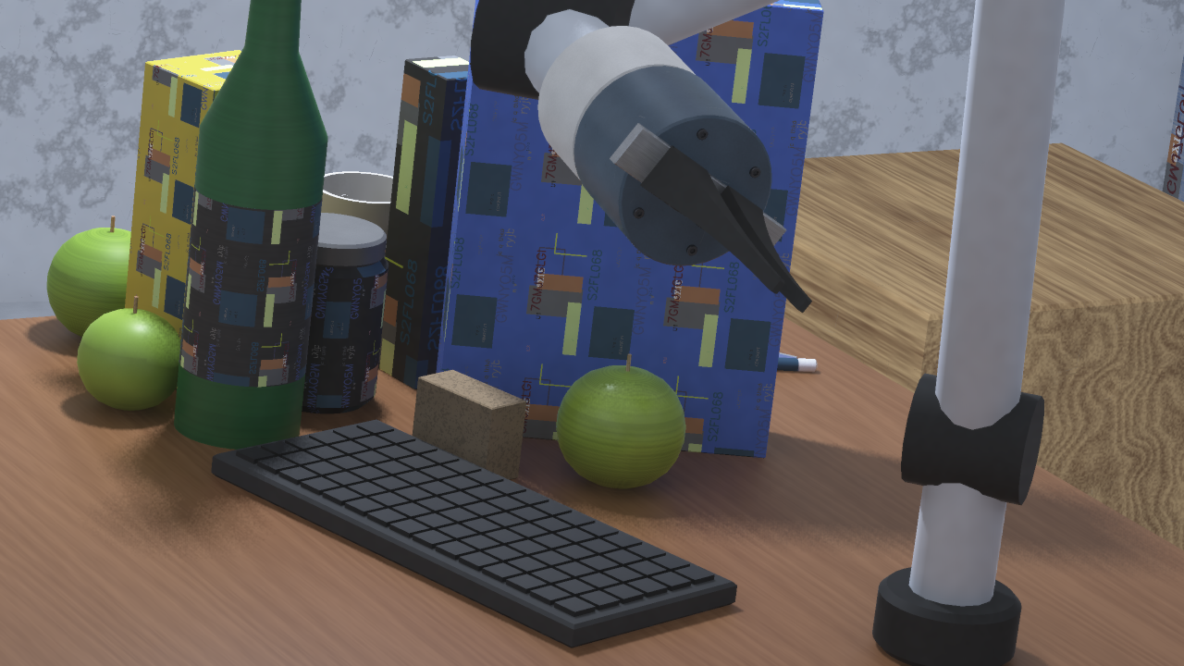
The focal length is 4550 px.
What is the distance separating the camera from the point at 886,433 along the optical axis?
2868 millimetres

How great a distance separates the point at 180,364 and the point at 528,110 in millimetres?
257

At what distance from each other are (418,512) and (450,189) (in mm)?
293

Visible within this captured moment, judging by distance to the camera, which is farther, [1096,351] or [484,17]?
[1096,351]

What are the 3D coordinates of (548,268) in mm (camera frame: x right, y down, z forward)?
(-27, -39, 2750)

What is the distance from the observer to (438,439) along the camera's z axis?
2.71 m

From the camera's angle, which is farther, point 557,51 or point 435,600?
point 435,600

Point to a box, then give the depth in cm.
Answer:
[471,421], 269.2 cm

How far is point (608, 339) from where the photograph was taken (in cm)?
276.6

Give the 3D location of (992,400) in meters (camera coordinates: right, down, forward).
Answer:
(0.216, 0.036, 2.452)

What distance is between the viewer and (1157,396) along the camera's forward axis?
13.284 ft

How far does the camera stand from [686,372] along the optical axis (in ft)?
9.11

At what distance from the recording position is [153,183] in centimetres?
278.3

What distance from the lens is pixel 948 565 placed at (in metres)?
2.49

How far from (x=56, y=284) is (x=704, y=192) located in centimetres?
95.5

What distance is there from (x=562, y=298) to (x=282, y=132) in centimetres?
21.5

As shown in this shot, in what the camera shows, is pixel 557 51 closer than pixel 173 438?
Yes

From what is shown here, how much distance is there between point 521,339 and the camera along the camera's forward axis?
276.3 cm
